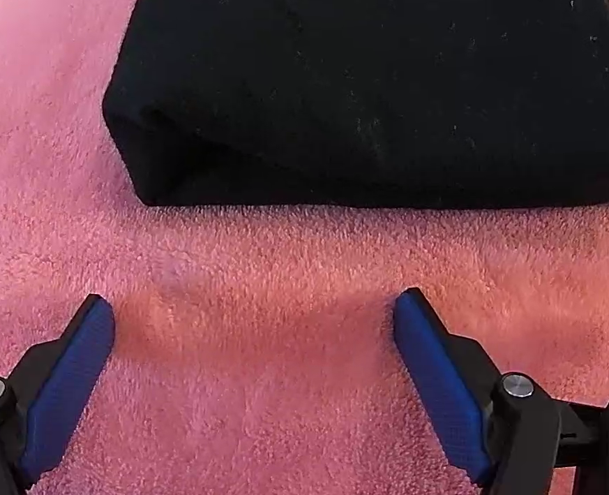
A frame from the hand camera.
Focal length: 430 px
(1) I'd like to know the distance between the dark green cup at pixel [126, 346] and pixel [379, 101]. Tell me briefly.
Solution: I can't spot any dark green cup.
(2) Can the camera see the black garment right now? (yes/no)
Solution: yes
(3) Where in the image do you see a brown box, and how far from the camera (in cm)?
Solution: No brown box in view, so I can't say.
